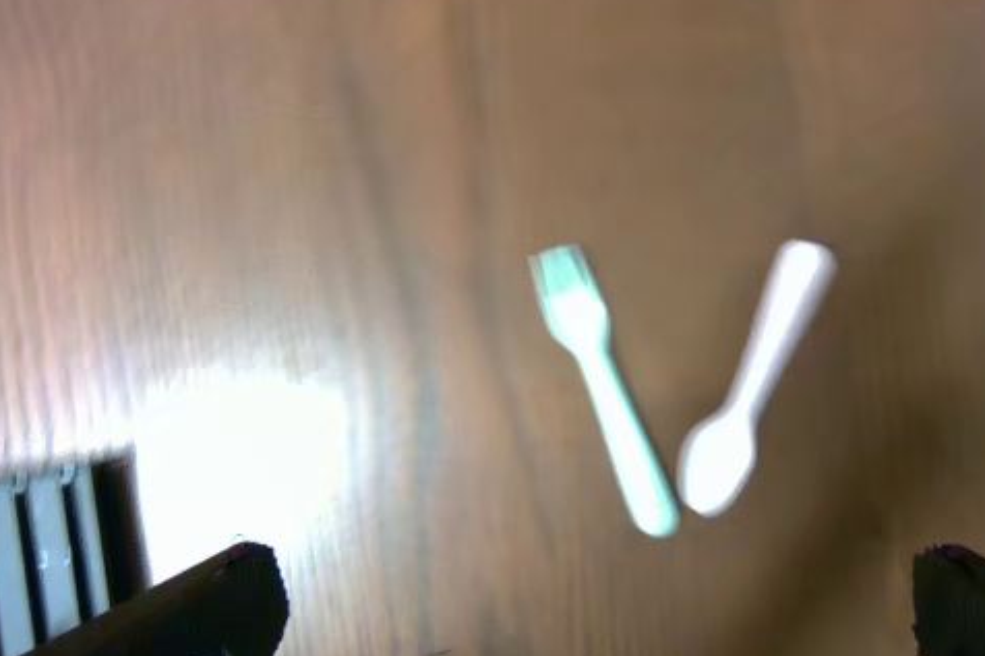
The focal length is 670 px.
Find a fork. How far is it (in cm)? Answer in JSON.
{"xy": [576, 315], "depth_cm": 36.4}
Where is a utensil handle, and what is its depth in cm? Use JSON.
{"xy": [640, 479], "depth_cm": 35.8}
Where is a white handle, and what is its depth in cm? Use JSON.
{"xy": [801, 267], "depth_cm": 38.0}
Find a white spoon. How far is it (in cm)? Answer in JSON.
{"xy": [719, 443], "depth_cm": 36.3}
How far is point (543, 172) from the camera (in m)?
0.366
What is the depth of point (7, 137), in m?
0.333
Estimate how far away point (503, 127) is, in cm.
36.4
